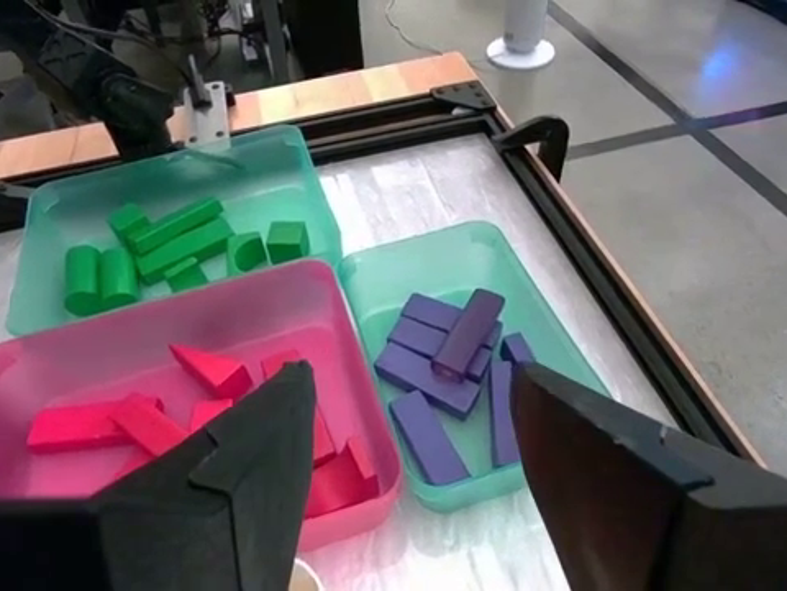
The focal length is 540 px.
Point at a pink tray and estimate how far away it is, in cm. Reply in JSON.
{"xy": [268, 312], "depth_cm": 41.4}
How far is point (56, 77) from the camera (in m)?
0.447
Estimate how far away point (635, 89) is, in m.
1.962
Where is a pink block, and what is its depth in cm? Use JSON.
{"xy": [74, 427], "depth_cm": 37.9}
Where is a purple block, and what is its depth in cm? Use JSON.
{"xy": [402, 368], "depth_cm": 39.4}
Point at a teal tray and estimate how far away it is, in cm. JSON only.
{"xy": [441, 263], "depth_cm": 43.4}
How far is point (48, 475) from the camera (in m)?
0.375
